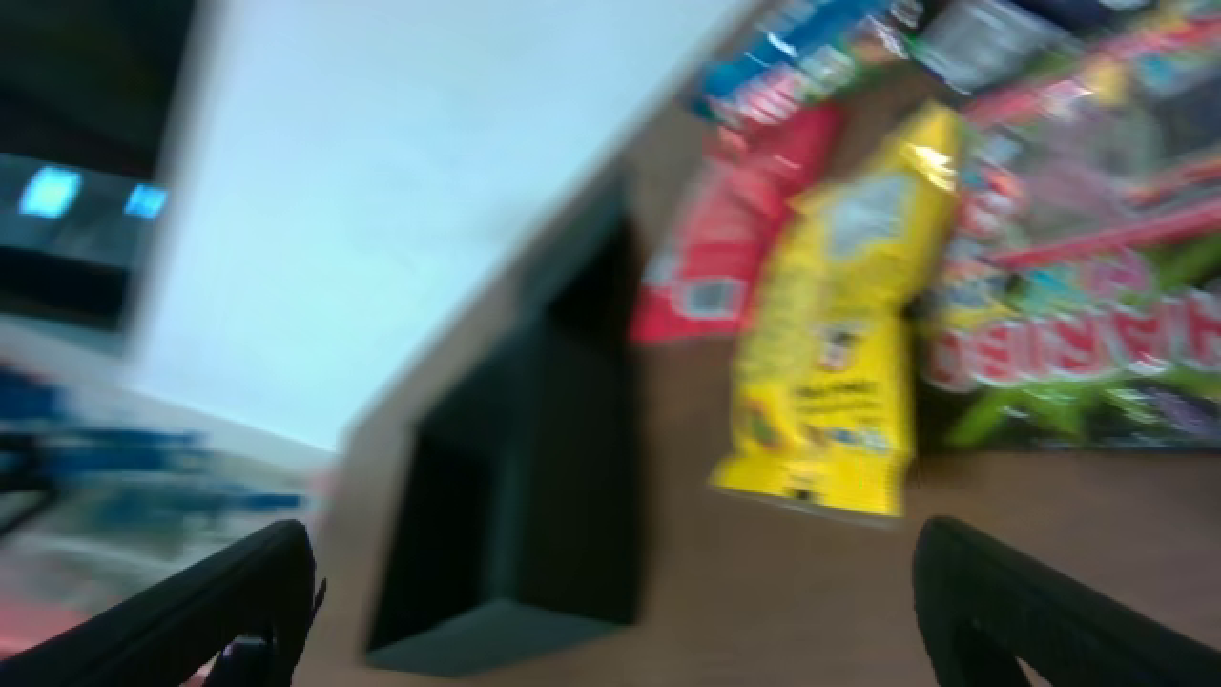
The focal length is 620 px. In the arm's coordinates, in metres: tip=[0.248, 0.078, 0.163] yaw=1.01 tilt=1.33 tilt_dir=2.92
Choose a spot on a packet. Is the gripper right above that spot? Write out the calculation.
Packet: at (1071, 327)
Where the gripper would land: below the image
Gap right in the image ≈ 0.047 m
Gap up in the image ≈ 0.105 m
Image right, in the arm's axes = (cos(yaw), sin(yaw)) = (cos(1.01), sin(1.01)) = (0.532, 0.847)
Image up, in the arm's axes = (-sin(yaw), cos(yaw)) = (-0.847, 0.532)
Move = gap right × image right + gap up × image up = 0.047 × (0.532, 0.847) + 0.105 × (-0.847, 0.532) = (-0.064, 0.096) m
New position = tip + move = (0.248, 0.078) + (-0.064, 0.096) = (0.184, 0.174) m
Length of the move = √((-0.064)² + 0.096²) = 0.115 m
Lined up (within 0.02 m)? 0.115 ≥ 0.02, so no
